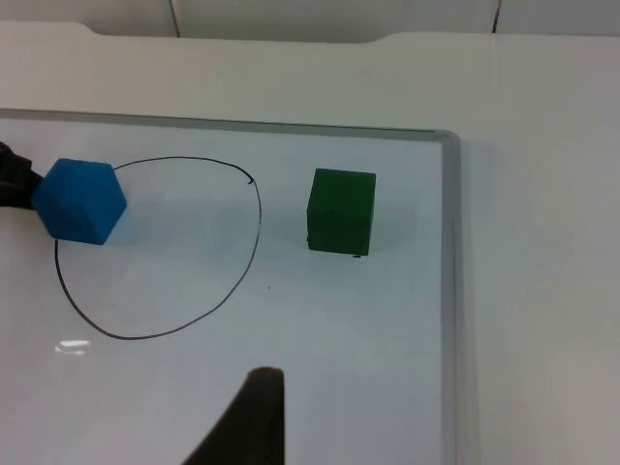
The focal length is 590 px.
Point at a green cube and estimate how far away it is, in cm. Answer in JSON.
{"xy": [342, 210], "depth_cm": 44.5}
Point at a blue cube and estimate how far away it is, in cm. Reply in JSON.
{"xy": [79, 201], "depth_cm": 46.2}
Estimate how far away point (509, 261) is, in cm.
47.3
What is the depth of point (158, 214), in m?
0.524
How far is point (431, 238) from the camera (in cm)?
48.9
